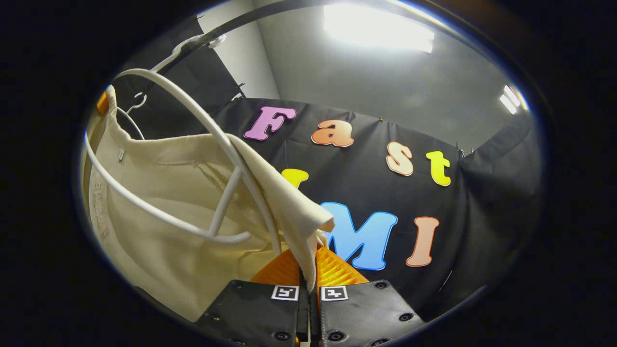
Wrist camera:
### Which is further off, the spot at (433, 170) or the spot at (349, 247)?
the spot at (433, 170)

### I want to know how far the spot at (201, 189) is from the camera. (in cm)
around 14.7 cm

### Which sits in front relative to the camera, the spot at (271, 161) or the spot at (293, 222)?
the spot at (293, 222)

### How far does the camera sit from the spot at (343, 94) in cm?
around 204.0 cm

### Does the spot at (276, 276) sit beyond the 20 cm mark from the camera? (Y/N)
N

### Can you estimate how far the spot at (271, 161) is from the spot at (349, 247) in cm?
around 56.9 cm

### What's the length of the vector from the spot at (201, 189) to the spot at (343, 94) in cm?
around 248.4 cm

